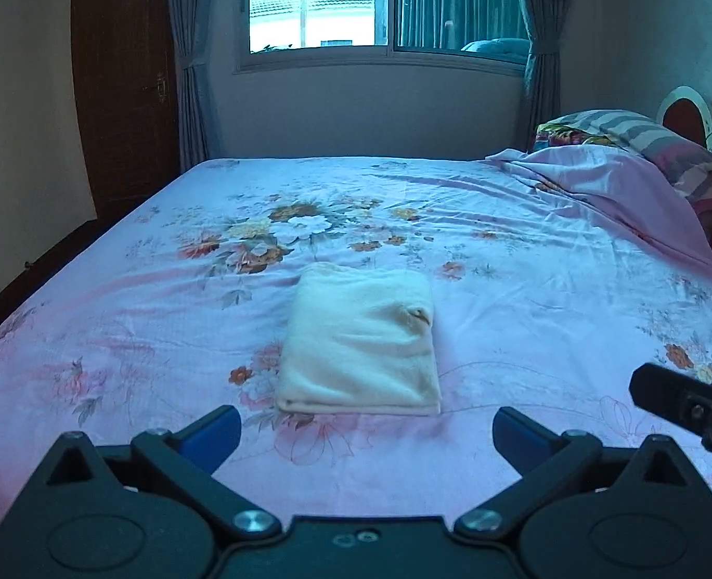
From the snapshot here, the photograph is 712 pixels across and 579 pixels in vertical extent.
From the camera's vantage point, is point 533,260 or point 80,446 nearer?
point 80,446

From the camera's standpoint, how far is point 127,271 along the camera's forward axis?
0.70 m

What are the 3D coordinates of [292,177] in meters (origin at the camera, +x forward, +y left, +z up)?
(1.224, 0.208, 0.368)

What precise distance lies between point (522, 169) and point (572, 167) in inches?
8.34

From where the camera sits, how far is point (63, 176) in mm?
2080

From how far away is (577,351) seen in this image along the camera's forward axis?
0.48 metres

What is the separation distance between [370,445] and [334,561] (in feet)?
1.12

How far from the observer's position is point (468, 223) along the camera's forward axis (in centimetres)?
84.8

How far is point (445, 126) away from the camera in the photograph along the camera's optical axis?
1.96m

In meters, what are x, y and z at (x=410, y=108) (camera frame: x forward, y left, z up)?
(1.939, -0.286, 0.993)

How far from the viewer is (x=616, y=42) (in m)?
1.45

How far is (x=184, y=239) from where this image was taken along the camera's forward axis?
0.82 meters

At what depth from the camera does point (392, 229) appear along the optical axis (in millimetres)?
821

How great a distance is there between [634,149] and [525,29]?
1.47m

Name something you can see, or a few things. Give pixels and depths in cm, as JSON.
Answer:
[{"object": "pillow", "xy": [644, 142], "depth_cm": 86.0}, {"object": "cloth", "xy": [361, 343], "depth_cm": 46.0}, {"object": "sheet", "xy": [561, 288], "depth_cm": 61.7}]

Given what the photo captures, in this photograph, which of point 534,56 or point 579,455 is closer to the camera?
point 579,455

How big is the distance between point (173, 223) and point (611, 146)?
1.22m

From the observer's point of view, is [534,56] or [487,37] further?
[487,37]
